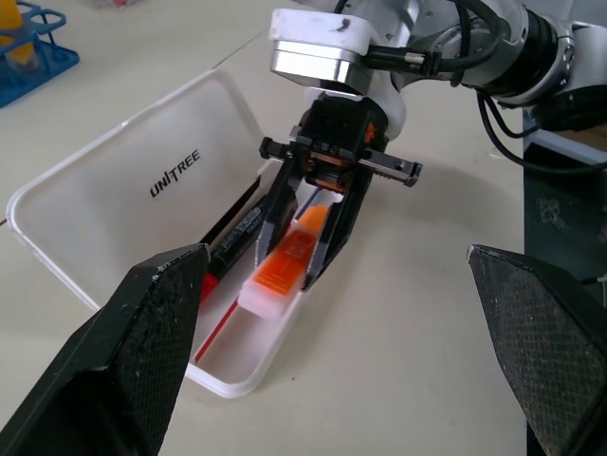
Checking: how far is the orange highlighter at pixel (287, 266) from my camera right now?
22.0 centimeters
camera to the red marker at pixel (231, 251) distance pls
26.3 centimeters
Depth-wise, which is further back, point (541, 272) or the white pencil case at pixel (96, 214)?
The white pencil case at pixel (96, 214)
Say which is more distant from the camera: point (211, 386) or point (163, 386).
Point (211, 386)
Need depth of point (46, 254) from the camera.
19.1 centimeters
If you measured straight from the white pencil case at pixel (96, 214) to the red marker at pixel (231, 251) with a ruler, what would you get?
8.8 centimeters
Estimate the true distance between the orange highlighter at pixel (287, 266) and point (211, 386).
7.9 centimeters
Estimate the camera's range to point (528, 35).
25.2 centimeters
